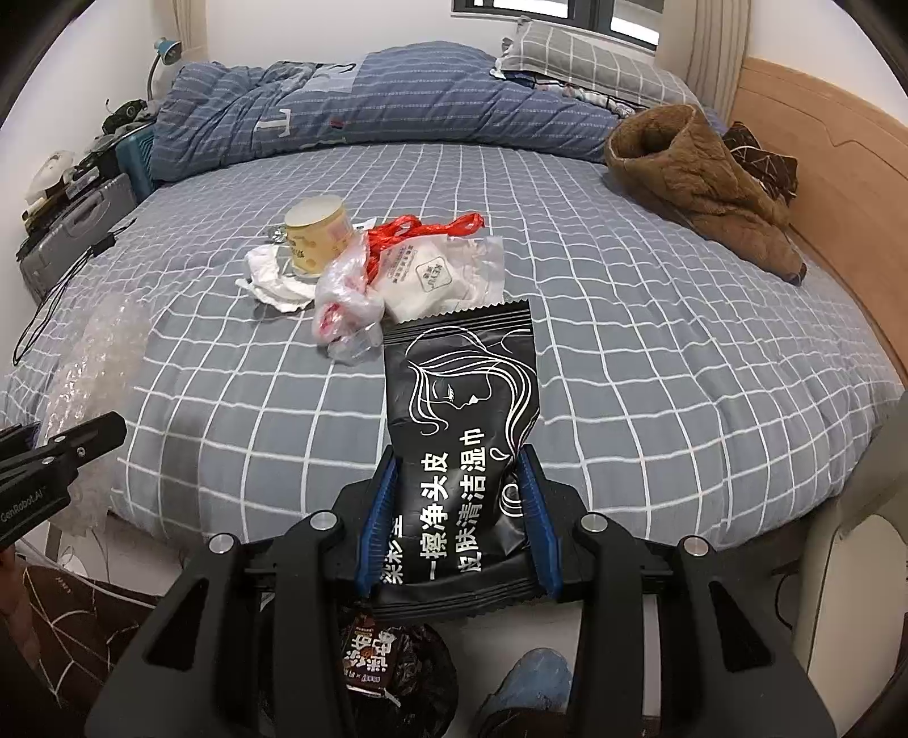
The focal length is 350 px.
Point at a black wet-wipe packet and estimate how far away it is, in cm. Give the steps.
Location: (461, 388)
Opposite edges: (391, 442), (522, 443)
Span in the image = sqrt((522 - 391)**2 + (443 - 442)**2) = 131 px
Physical span ~ 4.4 cm
Depth = focal length * physical span / span in the image = 350 * 4.4 / 131 = 11.8 cm
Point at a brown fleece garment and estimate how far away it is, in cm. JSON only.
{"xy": [667, 155], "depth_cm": 47.5}
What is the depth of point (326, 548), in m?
0.067
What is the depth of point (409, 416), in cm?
12.2
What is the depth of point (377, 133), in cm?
74.9
